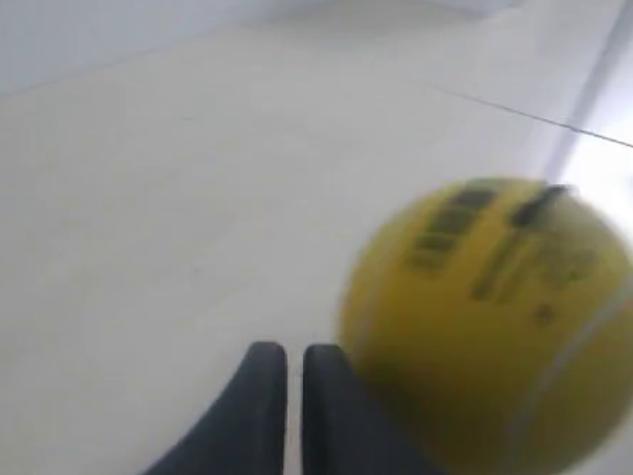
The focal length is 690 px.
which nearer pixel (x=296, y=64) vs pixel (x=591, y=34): Pixel (x=296, y=64)
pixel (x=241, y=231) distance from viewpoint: 57cm
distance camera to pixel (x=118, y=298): 48cm
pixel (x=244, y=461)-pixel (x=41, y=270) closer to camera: Pixel (x=244, y=461)
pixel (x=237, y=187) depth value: 63cm
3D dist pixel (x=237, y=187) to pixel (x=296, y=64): 36cm
